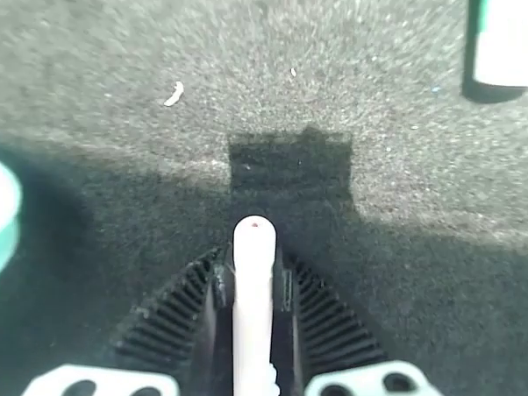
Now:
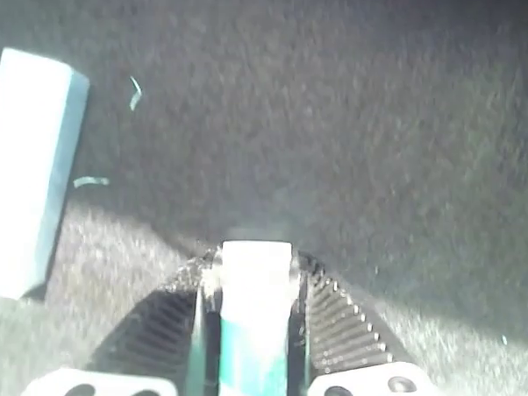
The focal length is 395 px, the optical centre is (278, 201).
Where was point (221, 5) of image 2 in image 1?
out of view
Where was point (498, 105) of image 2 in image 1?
out of view
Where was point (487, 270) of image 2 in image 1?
out of view
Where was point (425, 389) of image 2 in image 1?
on the gripper
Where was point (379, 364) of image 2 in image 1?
on the gripper
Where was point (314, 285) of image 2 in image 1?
moved
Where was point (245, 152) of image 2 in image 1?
out of view
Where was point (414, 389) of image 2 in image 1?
on the gripper
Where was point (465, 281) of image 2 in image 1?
out of view
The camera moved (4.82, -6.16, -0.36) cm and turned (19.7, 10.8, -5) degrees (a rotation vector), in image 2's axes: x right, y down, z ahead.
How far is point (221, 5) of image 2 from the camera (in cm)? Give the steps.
In image 1: out of view, so can't triangulate
Depth by eye ≈ 12.0 cm
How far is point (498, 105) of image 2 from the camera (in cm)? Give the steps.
In image 1: out of view, so can't triangulate
Depth by eye ≈ 13.6 cm
